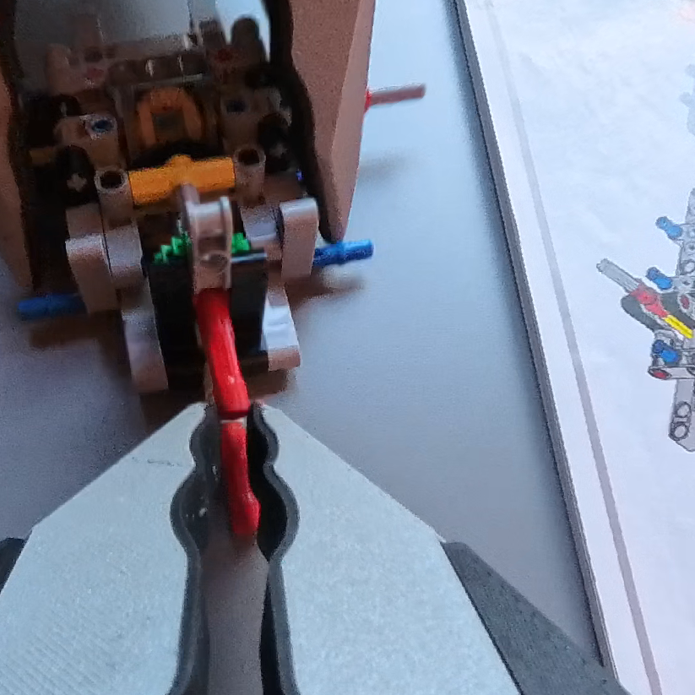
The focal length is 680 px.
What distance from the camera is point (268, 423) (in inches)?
4.80

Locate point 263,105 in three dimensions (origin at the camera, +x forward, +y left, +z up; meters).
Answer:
(0.178, 0.023, 0.056)

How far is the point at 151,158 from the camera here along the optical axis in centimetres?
17.2

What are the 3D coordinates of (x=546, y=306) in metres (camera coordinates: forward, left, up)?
(0.186, -0.047, 0.007)

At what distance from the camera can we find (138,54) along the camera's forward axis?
183 millimetres

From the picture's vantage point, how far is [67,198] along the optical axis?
0.537 feet

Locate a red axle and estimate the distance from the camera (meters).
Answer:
(219, 343), 0.142 meters

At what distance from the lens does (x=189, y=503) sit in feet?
0.33

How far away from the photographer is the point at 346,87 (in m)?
0.16

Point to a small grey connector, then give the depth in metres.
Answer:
(211,237), 0.138 metres

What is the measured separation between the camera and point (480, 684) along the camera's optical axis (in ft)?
0.24

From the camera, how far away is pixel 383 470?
16.2cm
